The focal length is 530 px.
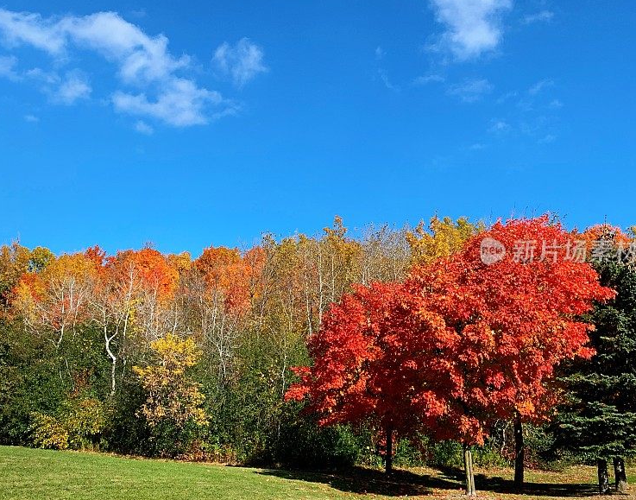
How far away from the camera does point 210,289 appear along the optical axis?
50346mm

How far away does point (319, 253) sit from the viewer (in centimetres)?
4632

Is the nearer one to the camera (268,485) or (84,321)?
(268,485)

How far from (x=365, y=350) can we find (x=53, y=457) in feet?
44.5

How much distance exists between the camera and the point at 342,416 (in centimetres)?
2102

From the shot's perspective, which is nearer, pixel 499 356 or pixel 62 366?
pixel 499 356

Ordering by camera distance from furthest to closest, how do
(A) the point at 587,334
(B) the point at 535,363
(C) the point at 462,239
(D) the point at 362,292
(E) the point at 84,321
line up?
(C) the point at 462,239
(E) the point at 84,321
(D) the point at 362,292
(A) the point at 587,334
(B) the point at 535,363

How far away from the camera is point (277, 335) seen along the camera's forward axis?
1298 inches

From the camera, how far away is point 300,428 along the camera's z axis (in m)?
27.3

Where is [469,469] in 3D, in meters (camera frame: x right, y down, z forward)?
(5.05, 7.29, 17.47)

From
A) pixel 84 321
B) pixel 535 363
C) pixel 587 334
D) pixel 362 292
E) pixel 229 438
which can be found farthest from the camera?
pixel 84 321

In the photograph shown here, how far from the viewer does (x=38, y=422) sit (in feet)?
90.8

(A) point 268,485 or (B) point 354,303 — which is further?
(B) point 354,303

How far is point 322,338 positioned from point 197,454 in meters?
11.1

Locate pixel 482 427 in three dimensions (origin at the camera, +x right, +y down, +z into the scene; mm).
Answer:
(5176, 5556, 16489)

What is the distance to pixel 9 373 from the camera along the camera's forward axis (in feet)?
96.8

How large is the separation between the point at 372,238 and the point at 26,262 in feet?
150

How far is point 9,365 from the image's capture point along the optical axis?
30.9 m

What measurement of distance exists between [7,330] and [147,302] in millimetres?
8236

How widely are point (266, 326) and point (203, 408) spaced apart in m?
13.1

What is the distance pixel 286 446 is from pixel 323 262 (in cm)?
2270

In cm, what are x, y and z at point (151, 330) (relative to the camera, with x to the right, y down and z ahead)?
(-1029, 497, 3281)

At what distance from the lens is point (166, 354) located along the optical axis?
88.2ft
